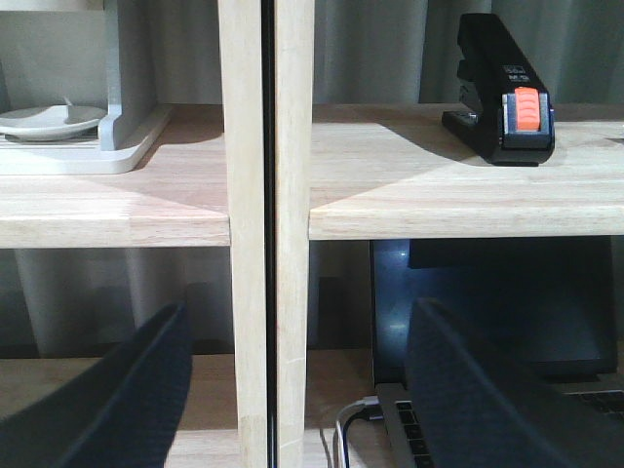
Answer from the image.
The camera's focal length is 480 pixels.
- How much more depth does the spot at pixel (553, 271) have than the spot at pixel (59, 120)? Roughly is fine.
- about 16 cm
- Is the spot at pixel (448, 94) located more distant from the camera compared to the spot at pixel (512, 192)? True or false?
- true
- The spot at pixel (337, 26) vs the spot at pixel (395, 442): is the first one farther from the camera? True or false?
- true
